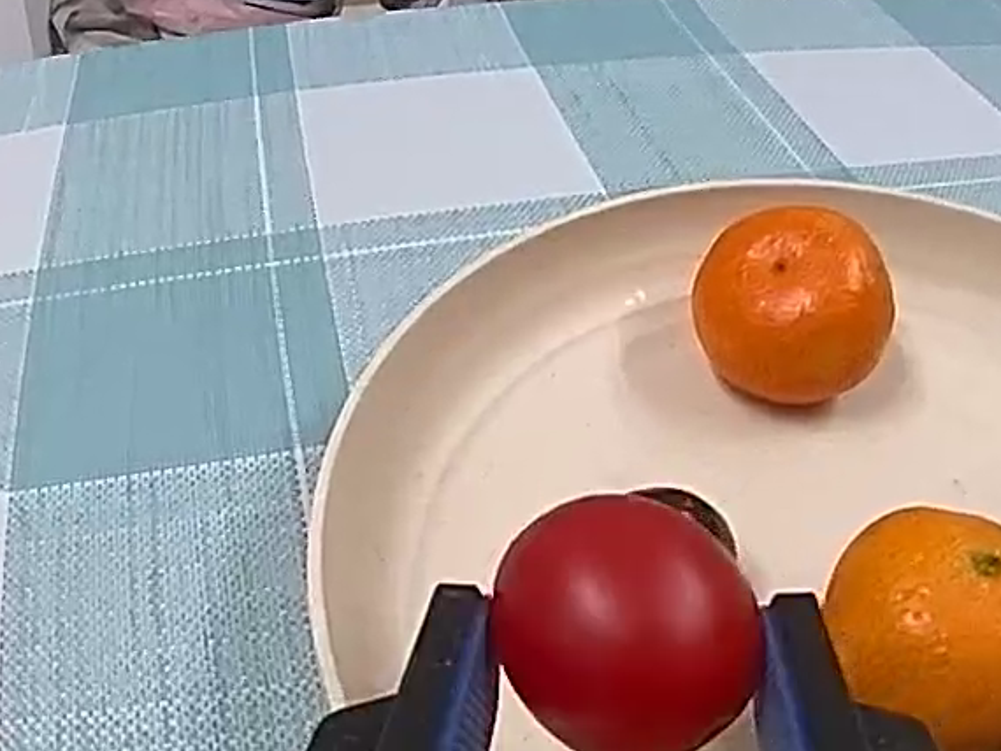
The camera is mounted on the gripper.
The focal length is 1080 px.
Input: Could you tell me the width of the red tomato at (619,615)? Measure in cm. Tell me briefly.
Output: It's about 2.7 cm across.
Input: the depth at the red tomato at (619,615)? Measure in cm. Tell me briefly.
Output: It's about 10.7 cm away.
